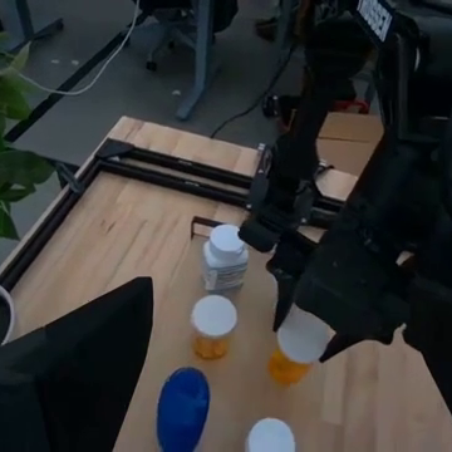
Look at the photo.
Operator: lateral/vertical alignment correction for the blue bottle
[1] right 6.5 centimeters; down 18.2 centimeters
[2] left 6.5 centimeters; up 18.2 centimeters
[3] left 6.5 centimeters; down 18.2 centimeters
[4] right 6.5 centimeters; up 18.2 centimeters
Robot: 3
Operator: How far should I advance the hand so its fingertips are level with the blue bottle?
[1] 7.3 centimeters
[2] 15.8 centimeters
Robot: 2
